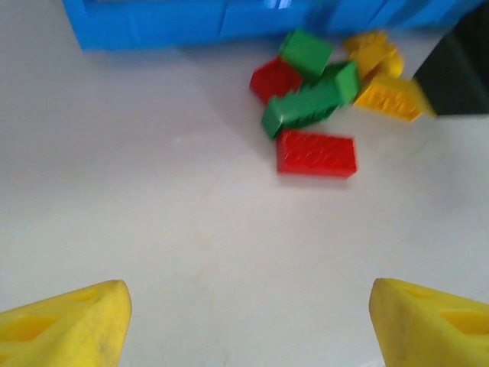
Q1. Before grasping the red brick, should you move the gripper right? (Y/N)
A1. Y

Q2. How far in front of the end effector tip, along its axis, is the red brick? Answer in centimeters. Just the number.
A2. 15.8

